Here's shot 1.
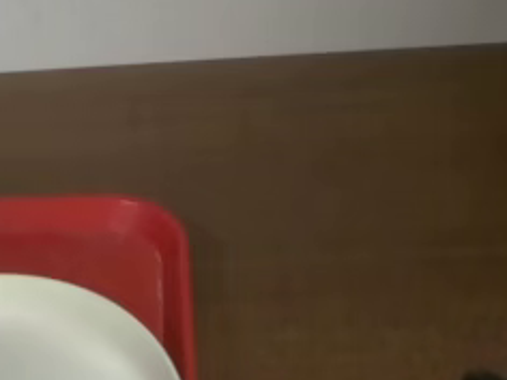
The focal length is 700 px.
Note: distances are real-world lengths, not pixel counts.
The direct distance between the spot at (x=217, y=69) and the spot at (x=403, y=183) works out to 0.215 meters.
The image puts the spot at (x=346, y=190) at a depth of 0.452 meters.
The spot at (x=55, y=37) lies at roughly 0.587 meters from the camera.
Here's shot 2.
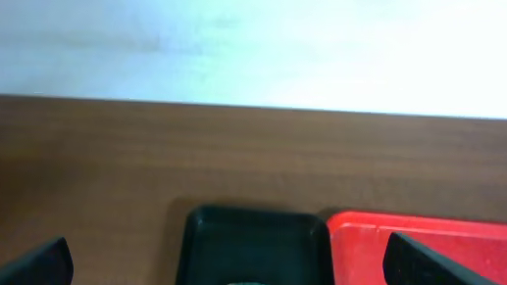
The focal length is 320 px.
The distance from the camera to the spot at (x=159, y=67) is 0.548 meters.
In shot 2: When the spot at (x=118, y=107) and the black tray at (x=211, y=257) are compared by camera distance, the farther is the spot at (x=118, y=107).
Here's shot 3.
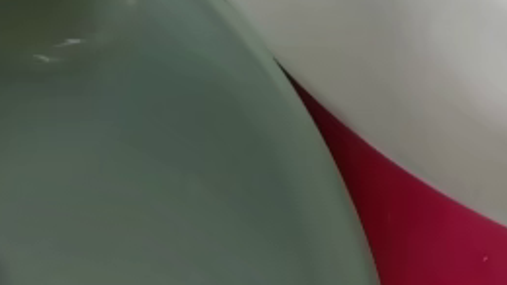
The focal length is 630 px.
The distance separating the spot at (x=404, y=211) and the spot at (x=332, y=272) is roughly 0.016 meters.
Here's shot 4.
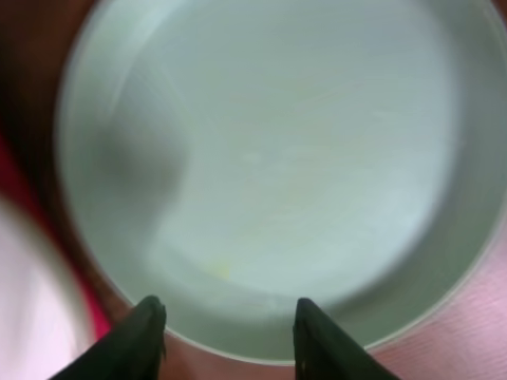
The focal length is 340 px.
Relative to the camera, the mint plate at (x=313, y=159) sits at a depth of 0.160 meters.
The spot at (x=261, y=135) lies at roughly 0.160 meters from the camera.
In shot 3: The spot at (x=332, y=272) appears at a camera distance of 0.108 meters.
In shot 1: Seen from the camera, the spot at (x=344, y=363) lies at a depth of 0.332 meters.
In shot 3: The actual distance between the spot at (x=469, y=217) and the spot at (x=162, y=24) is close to 0.061 meters.
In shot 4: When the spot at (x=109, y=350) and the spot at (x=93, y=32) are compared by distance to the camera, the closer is the spot at (x=109, y=350).
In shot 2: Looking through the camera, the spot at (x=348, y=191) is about 0.515 meters away.
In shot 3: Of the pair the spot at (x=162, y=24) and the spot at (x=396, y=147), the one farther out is the spot at (x=162, y=24).
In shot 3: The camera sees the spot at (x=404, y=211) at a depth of 0.108 meters.
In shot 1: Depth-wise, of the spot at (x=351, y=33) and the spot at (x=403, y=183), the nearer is the spot at (x=403, y=183).
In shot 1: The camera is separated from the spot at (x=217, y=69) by 0.608 meters.
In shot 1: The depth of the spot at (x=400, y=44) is 0.650 meters.
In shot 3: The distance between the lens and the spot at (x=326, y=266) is 0.109 meters.
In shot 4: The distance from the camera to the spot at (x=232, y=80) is 0.156 meters.
